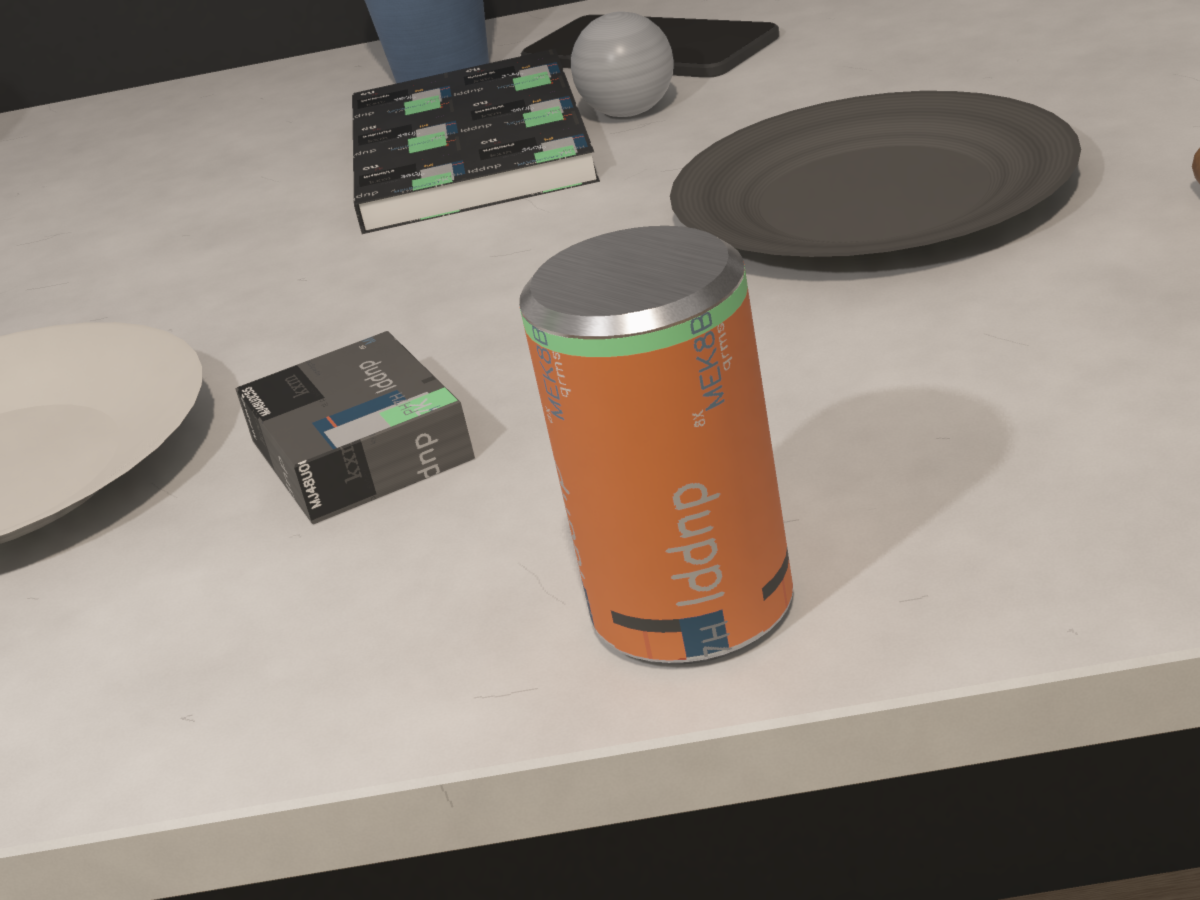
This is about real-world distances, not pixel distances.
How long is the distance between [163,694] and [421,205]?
1.242ft

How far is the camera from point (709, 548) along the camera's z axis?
506 mm

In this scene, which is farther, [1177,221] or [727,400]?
[1177,221]

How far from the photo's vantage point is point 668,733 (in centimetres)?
50.5

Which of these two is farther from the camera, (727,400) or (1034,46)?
(1034,46)

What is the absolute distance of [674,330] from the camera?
0.47 m

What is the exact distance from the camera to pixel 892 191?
2.618 feet

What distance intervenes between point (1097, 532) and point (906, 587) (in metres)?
0.07

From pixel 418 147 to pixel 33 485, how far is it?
317 millimetres

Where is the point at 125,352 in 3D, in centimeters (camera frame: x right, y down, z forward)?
(-21.2, -4.4, 76.7)

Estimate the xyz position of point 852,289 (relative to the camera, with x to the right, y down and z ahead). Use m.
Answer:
(0.107, -0.068, 0.729)

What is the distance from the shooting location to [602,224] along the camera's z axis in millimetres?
837

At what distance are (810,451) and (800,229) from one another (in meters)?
0.19

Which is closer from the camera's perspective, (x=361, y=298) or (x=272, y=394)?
(x=272, y=394)

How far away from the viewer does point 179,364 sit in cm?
73.8

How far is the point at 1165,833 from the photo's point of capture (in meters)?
1.58

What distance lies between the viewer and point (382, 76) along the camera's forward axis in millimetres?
1108
